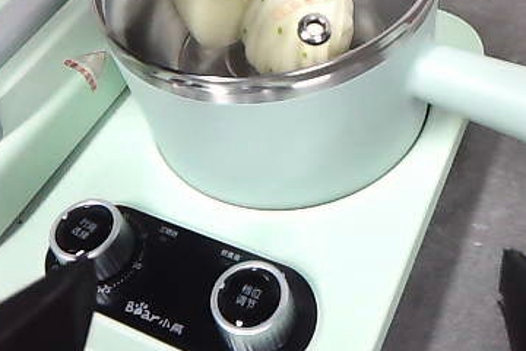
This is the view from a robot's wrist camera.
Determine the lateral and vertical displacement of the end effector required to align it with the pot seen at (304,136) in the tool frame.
0.1 inches right, 1.5 inches down
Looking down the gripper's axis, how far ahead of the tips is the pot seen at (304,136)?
6.1 inches
